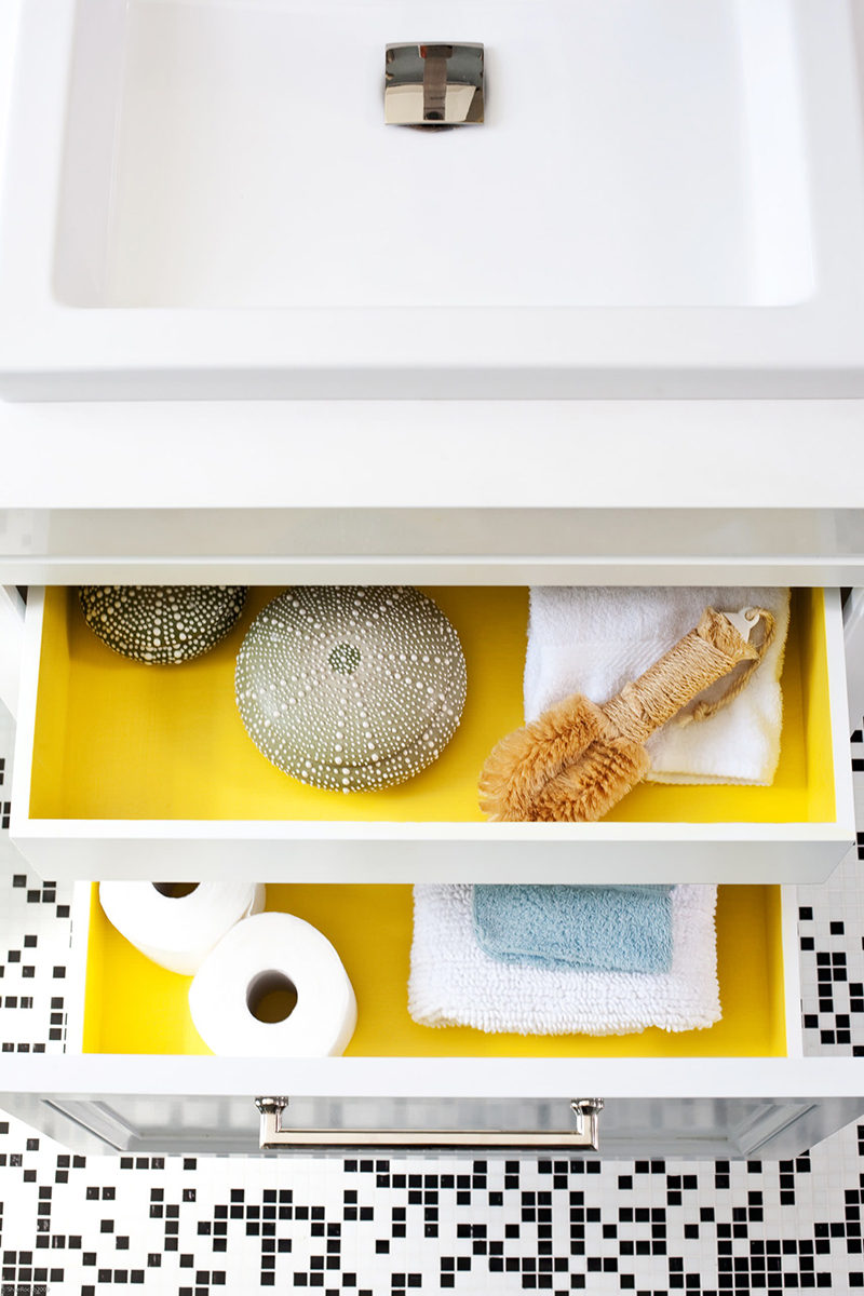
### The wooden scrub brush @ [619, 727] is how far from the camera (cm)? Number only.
112.8

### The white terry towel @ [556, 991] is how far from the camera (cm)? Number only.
122.0

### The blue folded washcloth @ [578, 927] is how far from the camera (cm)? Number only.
121.6

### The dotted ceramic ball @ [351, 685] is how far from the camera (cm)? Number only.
112.4

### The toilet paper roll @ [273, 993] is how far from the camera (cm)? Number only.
128.7

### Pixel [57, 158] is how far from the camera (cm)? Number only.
95.6

